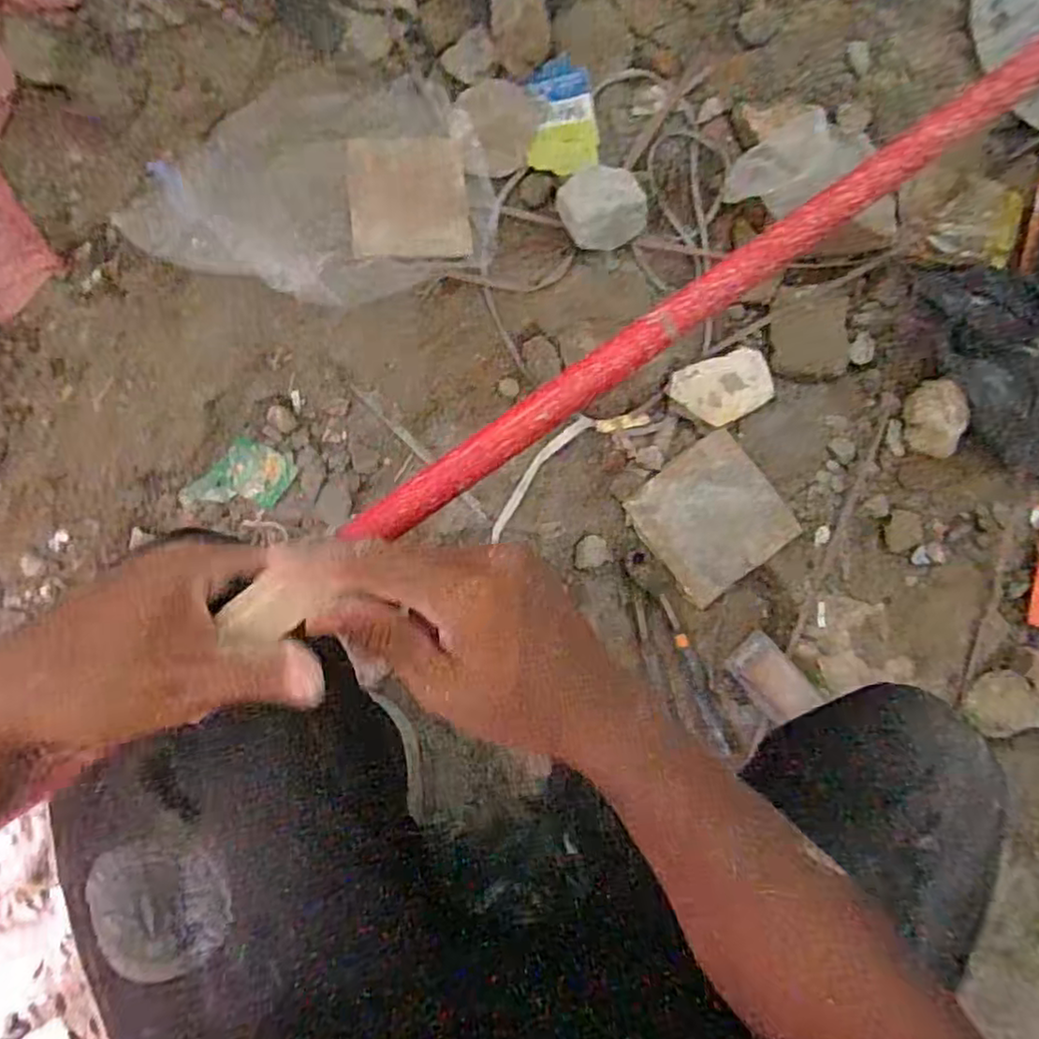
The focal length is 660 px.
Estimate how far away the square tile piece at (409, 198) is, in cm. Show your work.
Endpoints: (347, 197), (467, 197)
Physical size: about 11.7 cm
Size in pixels = 467 - 347 = 120 px
Distance from the camera = focal length * physical size / size in pixels = 660 * 11.7 / 120 = 64.3 cm
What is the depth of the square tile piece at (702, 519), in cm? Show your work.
Endpoints: (668, 463), (751, 571)
Physical size: about 14.2 cm
Size in pixels = sqrt((751 - 668)^2 + (571 - 463)^2) = 136 px
Distance from the camera = focal length * physical size / size in pixels = 660 * 14.2 / 136 = 68.9 cm
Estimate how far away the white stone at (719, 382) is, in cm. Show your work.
Endpoints: (671, 402), (769, 367)
Physical size: about 10.7 cm
Size in pixels = sqrt((769 - 671)^2 + (402 - 367)^2) = 104 px
Distance from the camera = focal length * physical size / size in pixels = 660 * 10.7 / 104 = 67.9 cm
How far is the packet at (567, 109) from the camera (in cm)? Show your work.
Endpoints: (562, 55), (563, 177)
Physical size: about 12.5 cm
Size in pixels = sqrt((563 - 562)^2 + (177 - 55)^2) = 122 px
Distance from the camera = focal length * physical size / size in pixels = 660 * 12.5 / 122 = 67.6 cm
